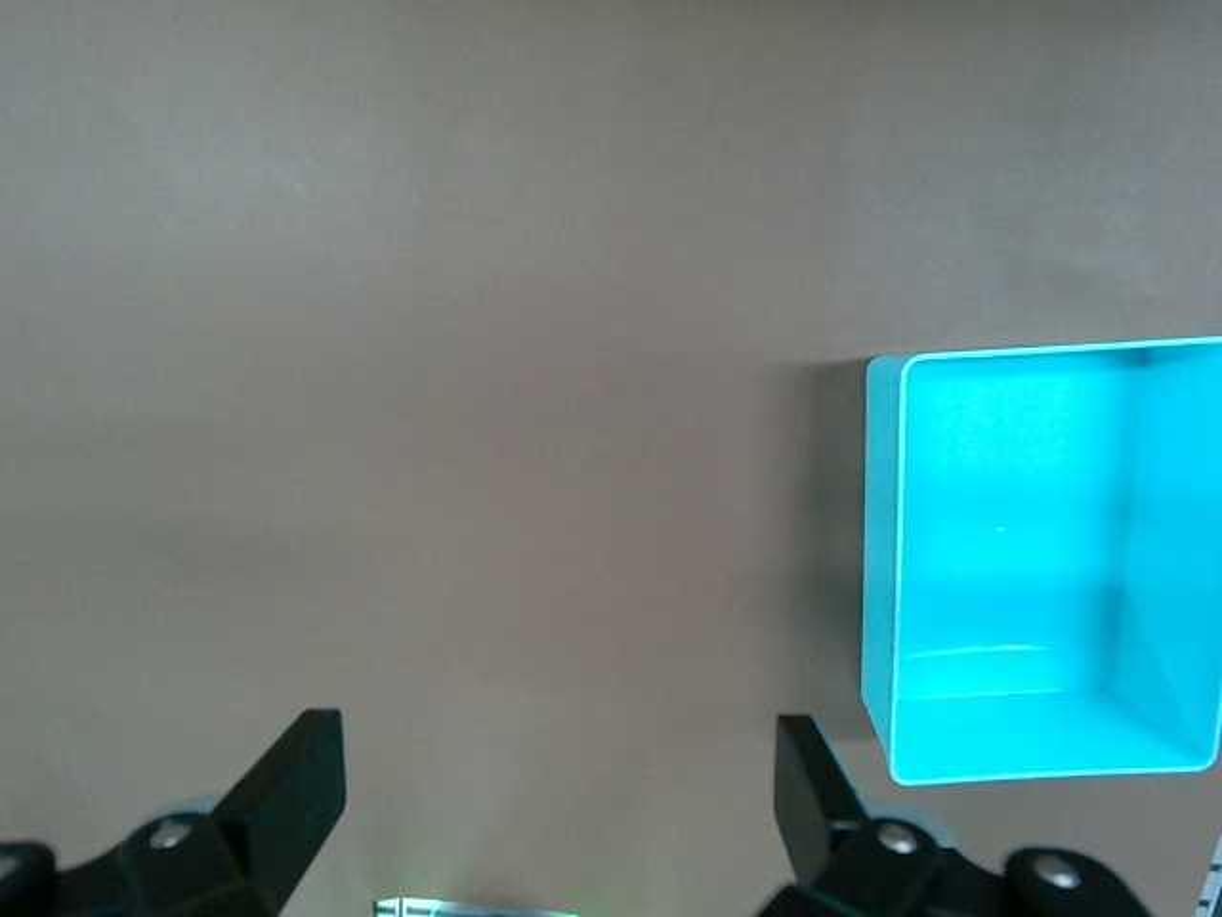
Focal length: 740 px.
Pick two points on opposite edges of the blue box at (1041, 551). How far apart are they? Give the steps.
Actual span ≈ 32.6 cm
Edge pixels: (1041, 348), (1041, 776)
Apparent span = 776 - 348 = 428 px
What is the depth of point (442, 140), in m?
0.54
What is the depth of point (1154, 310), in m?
0.57
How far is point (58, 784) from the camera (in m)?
0.67
